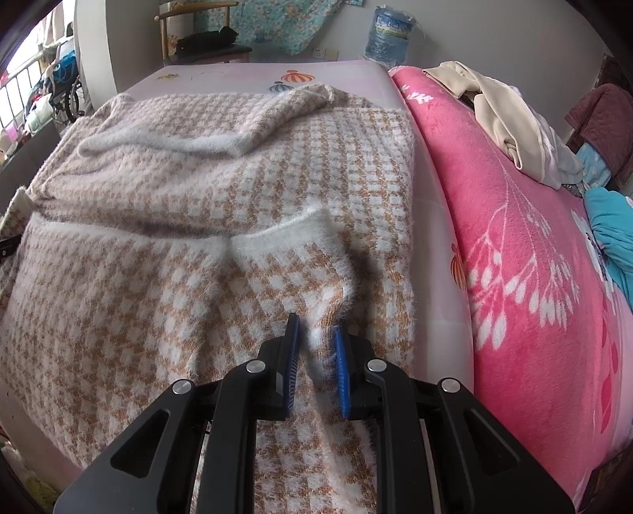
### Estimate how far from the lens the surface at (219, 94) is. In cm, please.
It's 19.8 cm away.

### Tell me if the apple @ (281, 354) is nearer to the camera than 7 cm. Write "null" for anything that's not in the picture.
null

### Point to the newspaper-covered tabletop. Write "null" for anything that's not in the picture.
null

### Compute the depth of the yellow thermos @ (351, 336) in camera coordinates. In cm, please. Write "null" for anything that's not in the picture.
null

